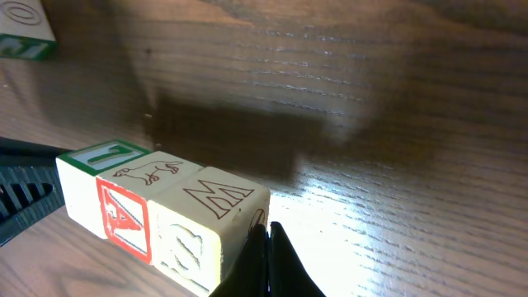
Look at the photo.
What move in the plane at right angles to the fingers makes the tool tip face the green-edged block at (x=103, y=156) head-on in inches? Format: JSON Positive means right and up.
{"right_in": -2.7, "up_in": 0.8}

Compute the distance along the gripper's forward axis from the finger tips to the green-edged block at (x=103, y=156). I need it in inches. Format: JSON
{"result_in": 1.2}

